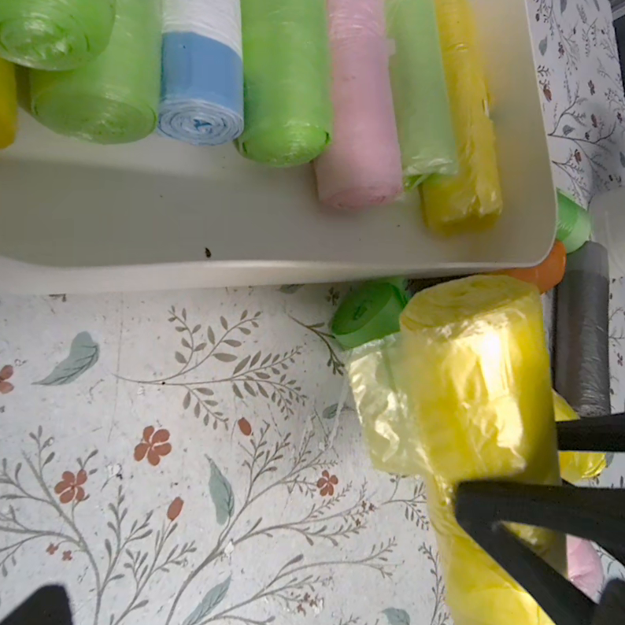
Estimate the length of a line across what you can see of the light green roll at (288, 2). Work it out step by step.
Real size ≈ 4.3 cm
Edge pixels: (241, 3), (325, 2)
Size in the image = √((325 − 241)² + (3 − 2)²) = 84 px
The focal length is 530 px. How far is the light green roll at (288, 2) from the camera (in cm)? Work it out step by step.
Depth = focal length × real size / size in the image = 530 × 4.3 / 84 = 27.1 cm
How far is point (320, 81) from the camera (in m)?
0.264
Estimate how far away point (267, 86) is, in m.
0.253
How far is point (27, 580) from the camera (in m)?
0.202
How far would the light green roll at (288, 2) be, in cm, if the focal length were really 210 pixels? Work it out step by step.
Depth = focal length × real size / size in the image = 210 × 4.3 / 84 = 10.8 cm
